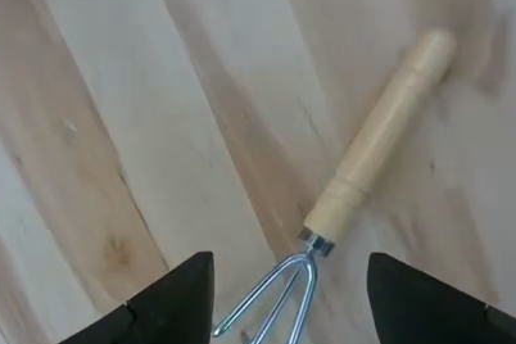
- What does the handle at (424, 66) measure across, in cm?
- 1.6 cm.
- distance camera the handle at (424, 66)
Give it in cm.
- 17.6 cm.
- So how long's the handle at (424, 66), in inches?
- 4.0 in.
